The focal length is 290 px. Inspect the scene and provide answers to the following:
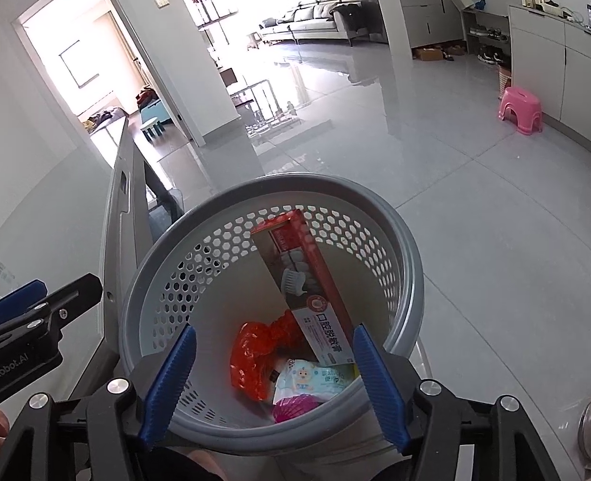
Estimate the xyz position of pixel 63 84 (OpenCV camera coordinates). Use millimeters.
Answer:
(-4466, -3247, 3755)

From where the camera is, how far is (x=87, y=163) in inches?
25.07

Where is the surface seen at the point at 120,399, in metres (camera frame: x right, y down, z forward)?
(-0.047, 0.043, 0.060)

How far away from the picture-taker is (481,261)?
941 millimetres

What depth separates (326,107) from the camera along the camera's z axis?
7.059ft

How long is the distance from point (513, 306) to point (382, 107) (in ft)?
5.445

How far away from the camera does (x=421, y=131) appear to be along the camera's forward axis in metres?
1.596

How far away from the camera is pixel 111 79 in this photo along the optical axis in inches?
168.10

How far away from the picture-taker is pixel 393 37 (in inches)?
103.87

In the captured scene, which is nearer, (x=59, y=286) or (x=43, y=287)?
(x=43, y=287)

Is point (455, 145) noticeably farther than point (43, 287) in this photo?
Yes

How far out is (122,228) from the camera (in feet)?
1.193

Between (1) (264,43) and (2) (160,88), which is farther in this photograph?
(1) (264,43)

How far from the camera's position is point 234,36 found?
16.675 ft

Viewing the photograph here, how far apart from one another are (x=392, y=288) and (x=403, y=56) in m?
3.516

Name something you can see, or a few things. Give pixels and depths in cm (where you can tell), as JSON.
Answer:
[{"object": "red wrapper", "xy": [253, 355], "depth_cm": 32.8}, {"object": "pink shuttlecock", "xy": [297, 406], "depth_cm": 31.8}, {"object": "toothpaste box", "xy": [311, 283]}]

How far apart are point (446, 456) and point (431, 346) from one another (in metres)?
0.904

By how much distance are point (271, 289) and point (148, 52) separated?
2.245m
